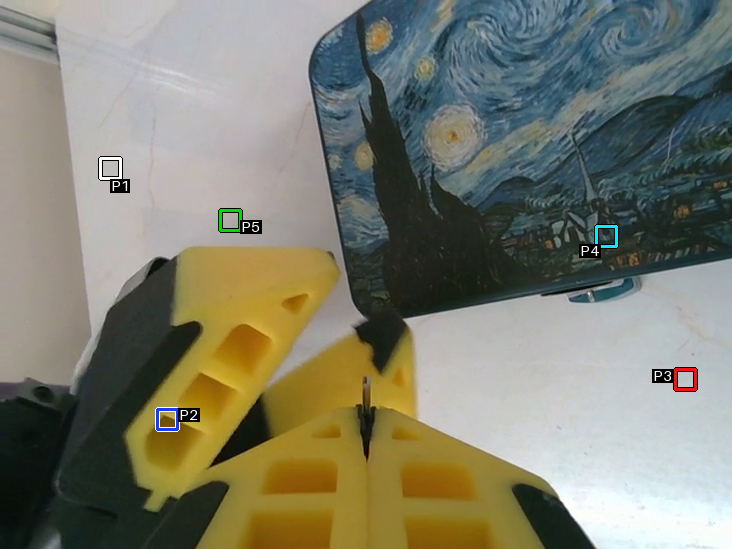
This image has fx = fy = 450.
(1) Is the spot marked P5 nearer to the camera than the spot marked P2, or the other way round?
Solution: spot marked P2
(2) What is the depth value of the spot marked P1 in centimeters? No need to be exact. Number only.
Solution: 49
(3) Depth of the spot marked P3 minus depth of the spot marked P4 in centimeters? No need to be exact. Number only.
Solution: 5
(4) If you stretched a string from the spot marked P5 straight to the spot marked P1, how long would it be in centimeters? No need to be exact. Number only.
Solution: 23
